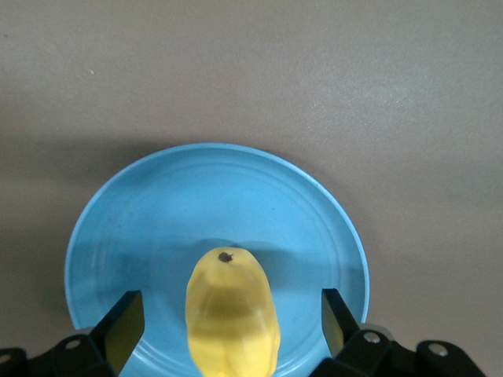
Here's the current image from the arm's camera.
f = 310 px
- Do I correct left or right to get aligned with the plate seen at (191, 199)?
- left
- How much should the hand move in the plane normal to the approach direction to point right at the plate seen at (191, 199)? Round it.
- left: 3 centimetres, up: 5 centimetres
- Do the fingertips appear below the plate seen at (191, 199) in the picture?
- yes
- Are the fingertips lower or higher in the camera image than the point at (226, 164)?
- lower
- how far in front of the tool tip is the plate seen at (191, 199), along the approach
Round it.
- 4 centimetres
